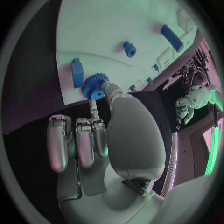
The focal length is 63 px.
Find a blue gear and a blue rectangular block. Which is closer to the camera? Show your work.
Blue gear: at (94, 85), depth ≈ 11.3 cm
Blue rectangular block: at (77, 72), depth ≈ 5.7 cm
Depths: 5.7 < 11.3
Answer: blue rectangular block
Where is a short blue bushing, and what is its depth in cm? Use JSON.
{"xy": [130, 49], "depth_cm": 5.7}
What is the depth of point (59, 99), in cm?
11.0
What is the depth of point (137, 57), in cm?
9.1
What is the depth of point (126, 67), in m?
0.12
